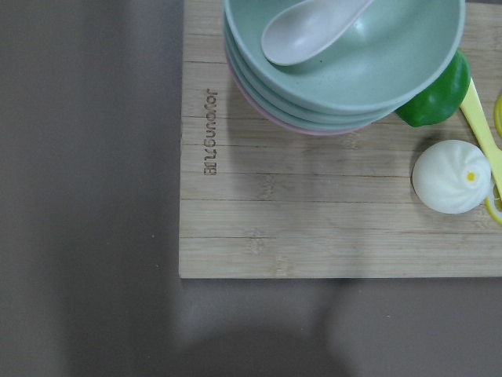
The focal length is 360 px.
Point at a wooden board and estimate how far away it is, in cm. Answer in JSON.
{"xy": [295, 204], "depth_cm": 30.0}
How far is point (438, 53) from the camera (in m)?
0.204
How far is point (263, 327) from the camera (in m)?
0.313
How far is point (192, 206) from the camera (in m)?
0.293
